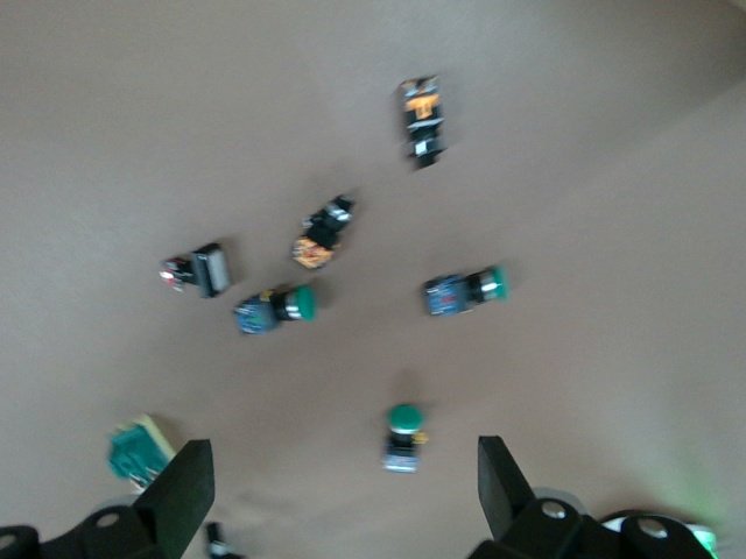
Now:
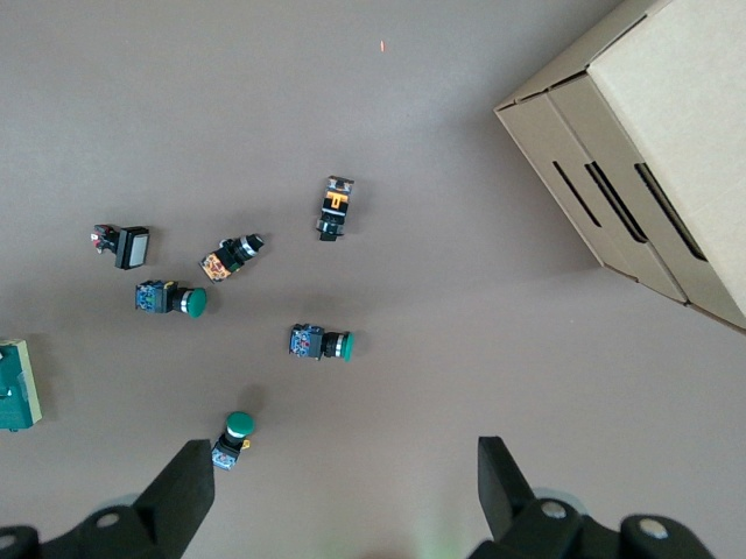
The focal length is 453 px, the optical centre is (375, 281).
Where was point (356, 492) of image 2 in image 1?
[562, 444]
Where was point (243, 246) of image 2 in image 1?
[331, 214]
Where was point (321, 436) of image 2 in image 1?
[500, 397]
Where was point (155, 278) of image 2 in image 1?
[249, 294]
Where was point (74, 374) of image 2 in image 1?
[210, 431]
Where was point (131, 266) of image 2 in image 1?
[218, 290]
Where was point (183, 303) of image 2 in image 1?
[291, 309]
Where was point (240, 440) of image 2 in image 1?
[412, 436]
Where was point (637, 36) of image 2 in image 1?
out of view
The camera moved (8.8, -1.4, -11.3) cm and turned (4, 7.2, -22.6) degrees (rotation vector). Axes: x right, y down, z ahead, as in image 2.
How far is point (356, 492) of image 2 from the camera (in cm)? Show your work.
Match in image 1: (562, 444)
Lens distortion: small
With the camera's turn undone = (562, 444) rotated by (-4, -7.2, 22.6) degrees = (423, 523)
Shift in x = 423 - 356 = 67 px
Pixels from centre = 423 - 375 = 48 px
Depth = (focal length * move right - pixels from centre * move ahead) / shift = (453 * 8.8 - 48 * (-11.3)) / 67 = (3986.4 - (-542.4)) / 67 = 4528.8 / 67 = 67.6 cm
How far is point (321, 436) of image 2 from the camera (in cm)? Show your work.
Match in image 1: (500, 397)
Lens distortion: small
With the camera's turn undone = (500, 397) rotated by (-4, -7.2, 22.6) degrees = (384, 457)
Shift in x = 384 - 321 = 63 px
Pixels from centre = 384 - 375 = 9 px
Depth = (focal length * move right - pixels from centre * move ahead) / shift = (453 * 8.8 - 9 * (-11.3)) / 63 = (3986.4 - (-101.7)) / 63 = 4088.1 / 63 = 64.9 cm
